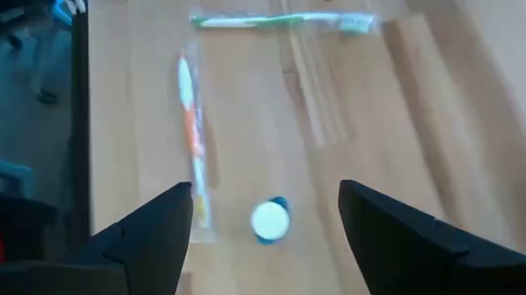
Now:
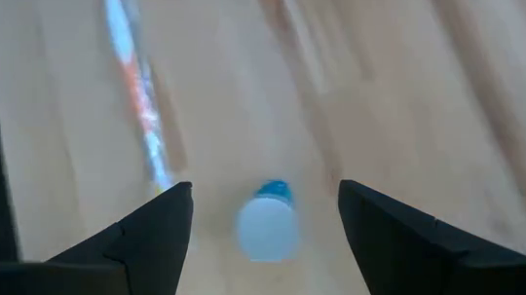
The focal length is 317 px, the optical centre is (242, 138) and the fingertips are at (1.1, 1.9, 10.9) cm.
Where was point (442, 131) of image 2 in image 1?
[400, 183]
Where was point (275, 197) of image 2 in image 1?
[278, 205]
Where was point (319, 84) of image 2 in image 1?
[318, 140]
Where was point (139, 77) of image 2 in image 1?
[195, 119]
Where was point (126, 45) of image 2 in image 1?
[188, 96]
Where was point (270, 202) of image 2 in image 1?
[275, 205]
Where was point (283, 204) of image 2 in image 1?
[284, 211]
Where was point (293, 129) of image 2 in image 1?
[297, 168]
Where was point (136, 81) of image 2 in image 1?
[194, 121]
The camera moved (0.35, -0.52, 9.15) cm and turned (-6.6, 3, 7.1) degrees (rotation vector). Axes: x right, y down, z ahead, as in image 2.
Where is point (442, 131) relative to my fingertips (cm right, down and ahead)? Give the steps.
Match in image 1: (400, 183)
Lens distortion: small
Without the rotation = (400, 183) rotated by (6.6, -3, -7.1) degrees = (381, 127)
Disparity in x = 381 - 442 = -61 px
Pixels from centre = 381 - 242 = 139 px
Depth = (focal length × move right - pixels from centre × move ahead) / disparity = (317 × 0.35 - 139 × 9.15) / (-61) = (110.95 - 1271.85) / (-61) = -1160.9 / (-61) = 19.0 cm
Right of the camera = (x - centre x) × depth / focal length = (442 - 242) × 19.0 / 317 = 12.0 cm
Down from the camera = (y - centre y) × depth / focal length = (131 - 138) × 19.0 / 317 = -0.4 cm
Offset = (right, down, depth) - fingertips = (12.0, -0.4, 19.0) - (1.1, 1.9, 10.9) = (10.9, -2.3, 8.1) cm
Would closing now pinch that exact spot? no
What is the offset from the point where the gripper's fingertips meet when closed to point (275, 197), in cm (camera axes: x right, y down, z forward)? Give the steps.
Match in image 1: (278, 205)
Lens distortion: small
Without the rotation = (278, 205) rotated by (6.6, -3, -7.1) degrees = (266, 164)
Disparity in y = 164 - 197 = -33 px
Pixels from centre = 164 - 138 = 26 px
Depth = (focal length × move down - pixels from centre × move ahead) / disparity = (317 × (-0.52) - 26 × 9.15) / (-33) = (-164.84 - 237.9) / (-33) = -402.74 / (-33) = 12.2 cm
Right of the camera = (x - centre x) × depth / focal length = (275 - 242) × 12.2 / 317 = 1.3 cm
Down from the camera = (y - centre y) × depth / focal length = (197 - 138) × 12.2 / 317 = 2.3 cm
Offset = (right, down, depth) - fingertips = (1.3, 2.3, 12.2) - (1.1, 1.9, 10.9) = (0.2, 0.4, 1.3) cm
Would closing now pinch that exact spot? maybe
